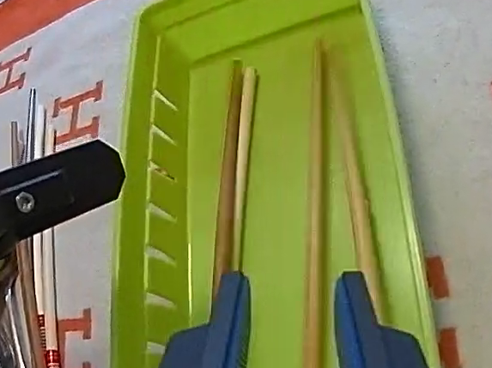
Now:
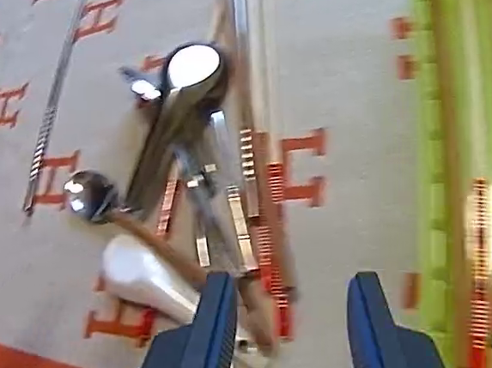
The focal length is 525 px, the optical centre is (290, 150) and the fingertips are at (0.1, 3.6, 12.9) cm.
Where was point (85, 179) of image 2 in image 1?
out of view
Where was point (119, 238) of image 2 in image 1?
out of view
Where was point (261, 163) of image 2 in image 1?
[41, 347]
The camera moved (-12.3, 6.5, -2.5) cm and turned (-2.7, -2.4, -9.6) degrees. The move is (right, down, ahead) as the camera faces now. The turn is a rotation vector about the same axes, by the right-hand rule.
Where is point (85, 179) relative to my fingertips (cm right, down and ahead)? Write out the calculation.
Match in image 1: out of view, so can't triangulate
Estimated depth ≈ 31.5 cm
Right of the camera ≈ -13.0 cm
Down from the camera ≈ 1.8 cm
From the fingertips = (right, down, depth) - fingertips = (-13.0, 1.8, 31.5) - (0.1, 3.6, 12.9) = (-13.1, -1.8, 18.6) cm
Is that point where the fingertips would close? no
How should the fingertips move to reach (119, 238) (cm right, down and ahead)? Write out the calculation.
Match in image 1: out of view, so can't triangulate
Estimated depth ≈ 28.2 cm
Right of the camera ≈ -9.6 cm
Down from the camera ≈ 5.0 cm
From the fingertips = (right, down, depth) - fingertips = (-9.6, 5.0, 28.2) - (0.1, 3.6, 12.9) = (-9.7, 1.4, 15.3) cm
Is that point where the fingertips would close? no
